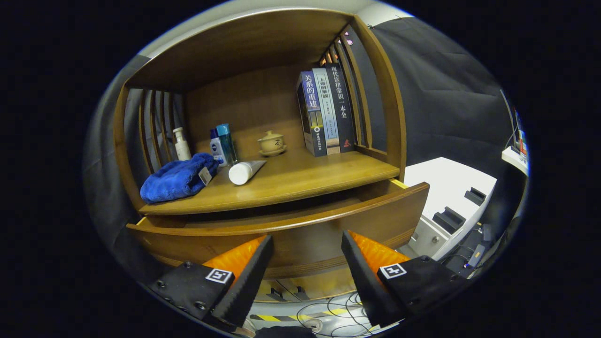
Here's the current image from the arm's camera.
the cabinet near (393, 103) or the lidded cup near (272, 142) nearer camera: The cabinet.
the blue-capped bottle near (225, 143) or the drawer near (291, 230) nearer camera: The drawer.
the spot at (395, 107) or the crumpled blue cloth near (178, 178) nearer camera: The spot at (395, 107).
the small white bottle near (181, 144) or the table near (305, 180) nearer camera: The table.
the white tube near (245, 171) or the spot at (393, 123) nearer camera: The spot at (393, 123).
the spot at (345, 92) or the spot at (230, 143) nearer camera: The spot at (345, 92).
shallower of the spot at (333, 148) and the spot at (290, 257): The spot at (290, 257).
